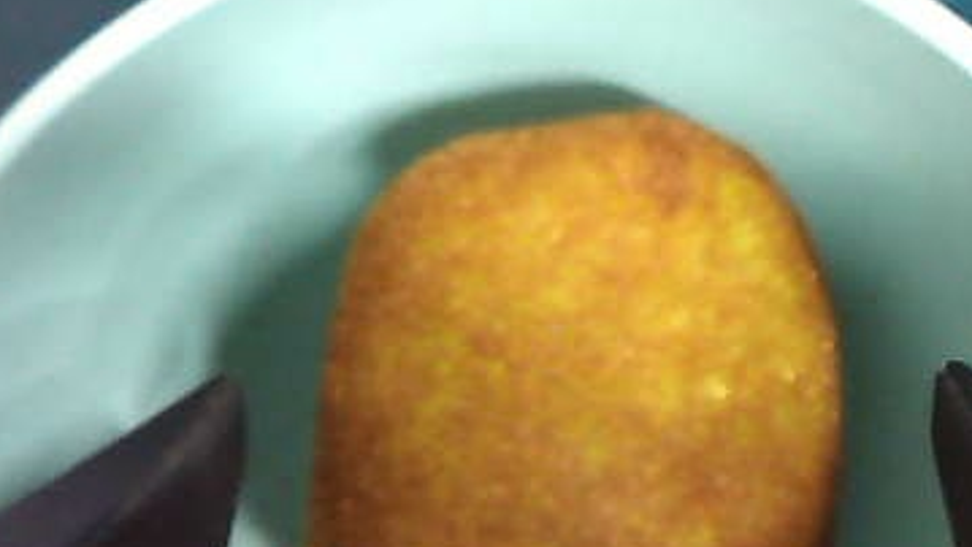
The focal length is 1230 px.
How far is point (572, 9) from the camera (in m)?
0.13
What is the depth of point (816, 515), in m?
0.12
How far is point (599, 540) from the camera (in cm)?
11.6
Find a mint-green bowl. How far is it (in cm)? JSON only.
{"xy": [112, 247], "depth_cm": 12.4}
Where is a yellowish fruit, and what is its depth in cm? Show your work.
Position in the image: (575, 431)
Edges: (318, 431), (840, 431)
Apparent span = 840 - 318 = 522 px
Actual span ≈ 5.4 cm
Depth = focal length · actual span / apparent span = 1230 · 5.4 / 522 = 12.7 cm
